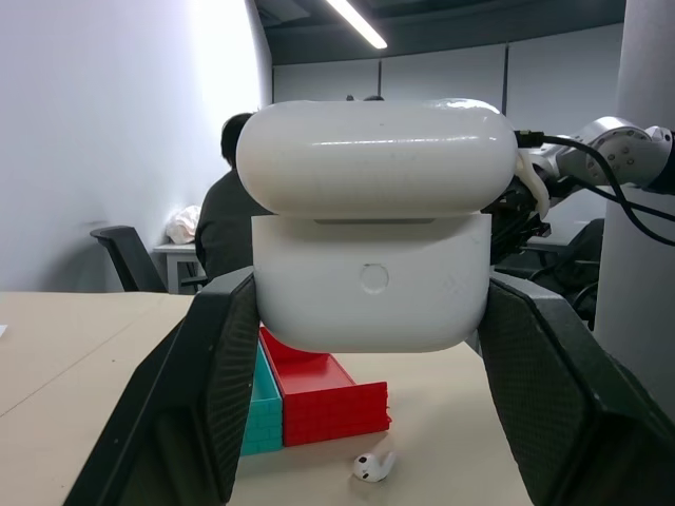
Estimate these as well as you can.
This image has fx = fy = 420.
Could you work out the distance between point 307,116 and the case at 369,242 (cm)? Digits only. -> 2.8
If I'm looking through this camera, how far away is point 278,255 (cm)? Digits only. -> 8.8
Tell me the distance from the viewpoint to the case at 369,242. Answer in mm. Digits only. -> 85
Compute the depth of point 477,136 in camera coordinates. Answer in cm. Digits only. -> 7.2
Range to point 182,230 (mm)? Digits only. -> 1592
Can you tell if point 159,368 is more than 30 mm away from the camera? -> yes
